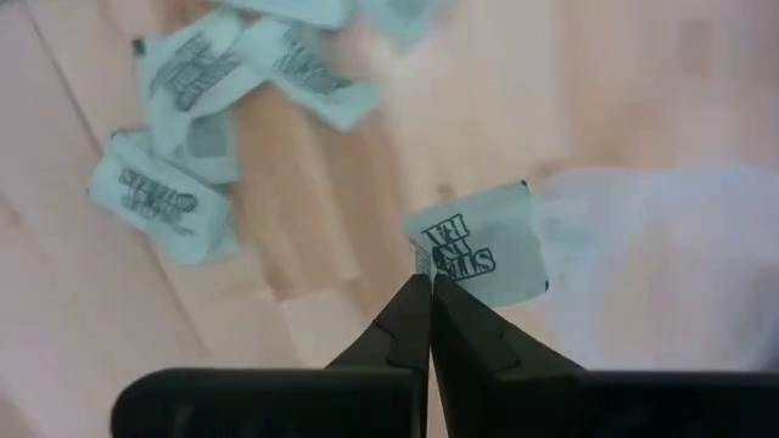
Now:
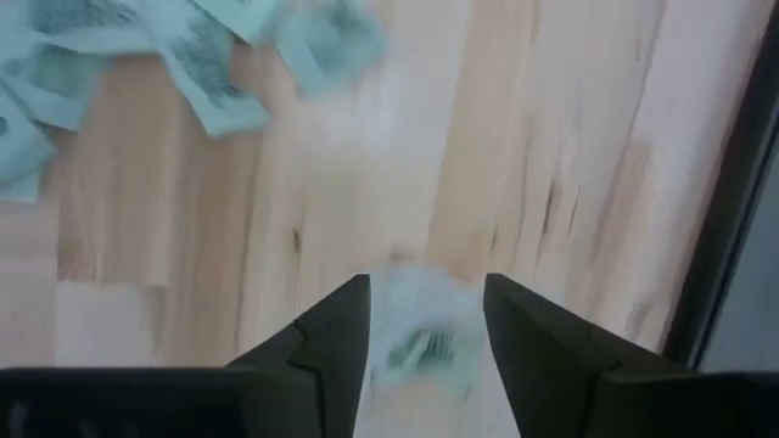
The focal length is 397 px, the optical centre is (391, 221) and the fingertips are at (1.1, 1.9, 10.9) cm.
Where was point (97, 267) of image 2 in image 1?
[301, 282]
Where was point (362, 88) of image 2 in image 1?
[453, 20]
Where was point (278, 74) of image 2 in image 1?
[373, 43]
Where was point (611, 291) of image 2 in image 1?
out of view
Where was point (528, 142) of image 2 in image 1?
out of view
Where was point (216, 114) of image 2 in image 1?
[339, 111]
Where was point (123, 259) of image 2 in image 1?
[317, 269]
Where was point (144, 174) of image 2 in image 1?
[302, 192]
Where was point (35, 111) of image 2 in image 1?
[207, 177]
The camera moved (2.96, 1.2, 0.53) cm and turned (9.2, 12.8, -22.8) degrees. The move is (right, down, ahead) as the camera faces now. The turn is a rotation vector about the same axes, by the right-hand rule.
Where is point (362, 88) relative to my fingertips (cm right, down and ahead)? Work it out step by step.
Match in image 1: (453, 20)
Lens distortion: small
Without the rotation = (453, 20) rotated by (-9.2, -12.8, 22.8) degrees = (420, 117)
Shift in x = 420 − 362 = 58 px
Pixels from centre = 420 − 391 = 29 px
Depth = (focal length × move right − pixels from centre × move ahead) / shift = (397 × 2.96 − 29 × 0.53) / 58 = (1175.12 − 15.37) / 58 = 1159.75 / 58 = 20.0 cm
Right of the camera = (x − centre x) × depth / focal length = (362 − 391) × 20.0 / 397 = -1.5 cm
Down from the camera = (y − centre y) × depth / focal length = (88 − 221) × 20.0 / 397 = -6.7 cm
From the fingertips = (right, down, depth) − fingertips = (-1.5, -6.7, 20.0) − (1.1, 1.9, 10.9) = (-2.6, -8.6, 9.1) cm
Between the fingers? no
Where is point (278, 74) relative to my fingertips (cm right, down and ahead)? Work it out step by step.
Match in image 1: (373, 43)
Lens distortion: small
Without the rotation = (373, 43) rotated by (-9.2, -12.8, 22.8) degrees = (344, 101)
Shift in x = 344 − 278 = 66 px
Pixels from centre = 344 − 391 = -47 px
Depth = (focal length × move right − pixels from centre × move ahead) / shift = (397 × 2.96 − (-47) × 0.53) / 66 = (1175.12 − (-24.91)) / 66 = 1200.03 / 66 = 18.2 cm
Right of the camera = (x − centre x) × depth / focal length = (278 − 391) × 18.2 / 397 = -5.2 cm
Down from the camera = (y − centre y) × depth / focal length = (74 − 221) × 18.2 / 397 = -6.7 cm
From the fingertips = (right, down, depth) − fingertips = (-5.2, -6.7, 18.2) − (1.1, 1.9, 10.9) = (-6.3, -8.6, 7.3) cm
Between the fingers? no
